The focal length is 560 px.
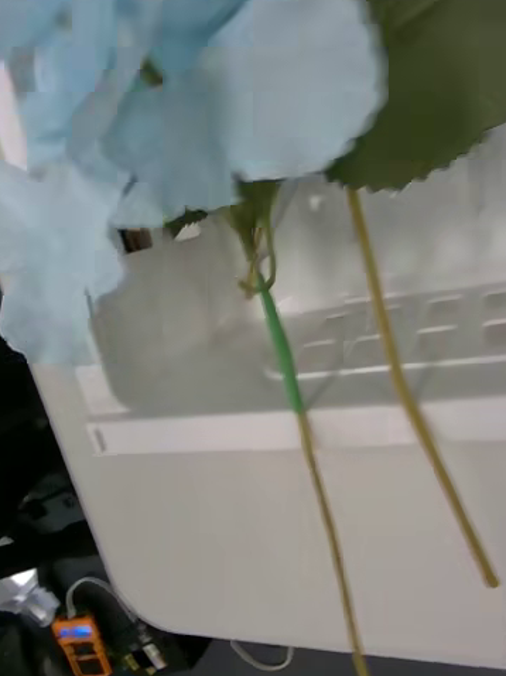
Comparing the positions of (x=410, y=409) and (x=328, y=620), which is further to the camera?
(x=328, y=620)

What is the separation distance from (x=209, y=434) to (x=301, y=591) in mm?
217

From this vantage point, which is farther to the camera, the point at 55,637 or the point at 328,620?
the point at 55,637

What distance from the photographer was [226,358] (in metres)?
0.258

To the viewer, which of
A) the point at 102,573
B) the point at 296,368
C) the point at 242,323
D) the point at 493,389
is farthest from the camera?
the point at 102,573

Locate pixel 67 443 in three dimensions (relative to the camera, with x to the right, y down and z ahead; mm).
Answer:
(-139, 79, 415)

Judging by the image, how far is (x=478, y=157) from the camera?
243 millimetres

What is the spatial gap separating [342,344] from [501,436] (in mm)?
85

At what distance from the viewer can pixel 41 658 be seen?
164.6 centimetres

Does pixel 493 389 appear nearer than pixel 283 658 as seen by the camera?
Yes

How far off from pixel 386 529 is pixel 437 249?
171 millimetres

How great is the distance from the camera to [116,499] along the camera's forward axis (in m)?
0.413

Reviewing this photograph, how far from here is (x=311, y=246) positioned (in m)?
0.286

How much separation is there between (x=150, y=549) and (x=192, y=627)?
72 mm

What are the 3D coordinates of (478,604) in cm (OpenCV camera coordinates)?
(13.4, 15.9, 31.6)

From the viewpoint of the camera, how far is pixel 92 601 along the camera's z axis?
4.587ft

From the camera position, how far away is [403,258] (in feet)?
0.879

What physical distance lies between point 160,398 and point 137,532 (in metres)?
0.227

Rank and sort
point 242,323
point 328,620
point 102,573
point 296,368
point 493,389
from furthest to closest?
point 102,573, point 328,620, point 242,323, point 296,368, point 493,389

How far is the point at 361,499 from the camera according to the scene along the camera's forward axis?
0.328 metres

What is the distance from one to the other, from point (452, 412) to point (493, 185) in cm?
12.8

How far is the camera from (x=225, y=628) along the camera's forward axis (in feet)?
1.336

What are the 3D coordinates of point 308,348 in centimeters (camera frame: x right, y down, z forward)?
(2.4, 0.5, 24.1)
